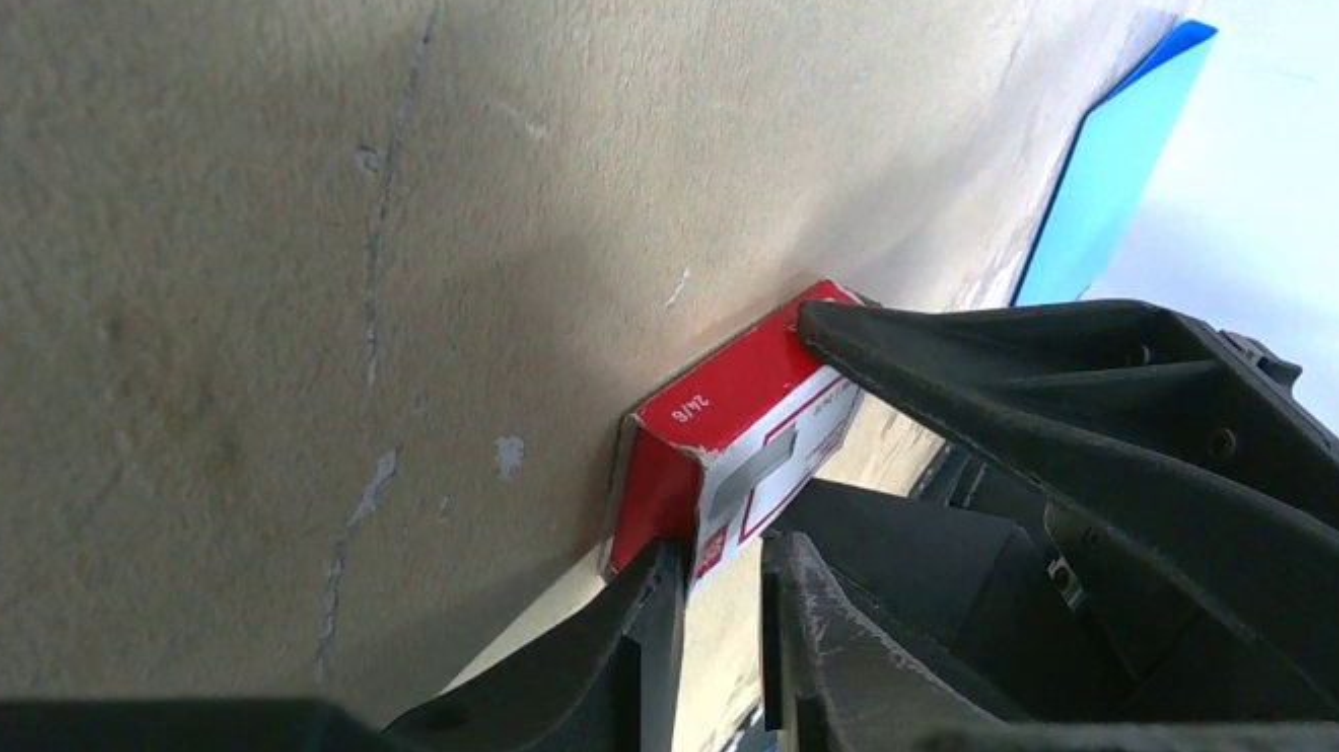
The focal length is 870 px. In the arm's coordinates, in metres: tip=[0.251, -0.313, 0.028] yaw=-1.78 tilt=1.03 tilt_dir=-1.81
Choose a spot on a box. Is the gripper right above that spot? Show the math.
Box: pixel (733, 432)
Where the gripper would land: (636, 500)
Gap right in the image ≈ 0.010 m
Gap up in the image ≈ 0.017 m
Image right, in the arm's axes = (cos(yaw), sin(yaw)) = (cos(-1.78), sin(-1.78)) = (-0.208, -0.978)
Image up, in the arm's axes = (-sin(yaw), cos(yaw)) = (0.978, -0.208)
Move = gap right · image right + gap up · image up = 0.010 · (-0.208, -0.978) + 0.017 · (0.978, -0.208) = (0.015, -0.013) m
Goal = tip + move = (0.251, -0.313) + (0.015, -0.013) = (0.266, -0.326) m
Length of the move = √(0.015² + (-0.013)²) = 0.01985 m
Lined up (within 0.02 m)? 0.01985 < 0.02, so yes
